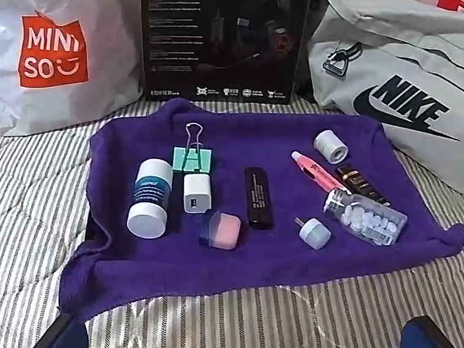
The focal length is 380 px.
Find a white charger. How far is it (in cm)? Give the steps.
Pixel: (197, 192)
Opposite edges: (197, 174), (197, 213)
Size in the image = 213 - 174 = 39 px
Real size ≈ 3.9 cm
Depth = focal length × real size / size in the image = 380 × 3.9 / 39 = 38.0 cm
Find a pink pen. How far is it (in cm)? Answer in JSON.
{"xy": [315, 170], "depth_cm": 41.3}
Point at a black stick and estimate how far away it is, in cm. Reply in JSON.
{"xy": [258, 198], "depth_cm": 37.9}
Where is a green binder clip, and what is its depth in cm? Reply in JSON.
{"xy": [192, 157], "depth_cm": 40.6}
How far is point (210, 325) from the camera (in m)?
0.299
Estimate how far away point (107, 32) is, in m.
0.378
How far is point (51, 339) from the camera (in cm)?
8.9
